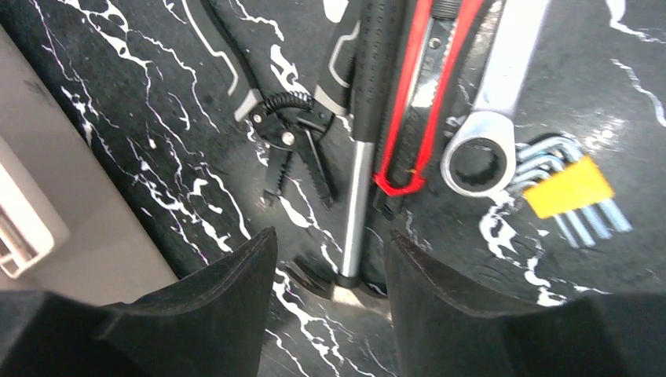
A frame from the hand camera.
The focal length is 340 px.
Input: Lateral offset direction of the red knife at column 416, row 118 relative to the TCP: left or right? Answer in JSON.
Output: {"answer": "right"}
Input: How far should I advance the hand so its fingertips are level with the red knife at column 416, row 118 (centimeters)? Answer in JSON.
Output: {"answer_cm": 6.0}
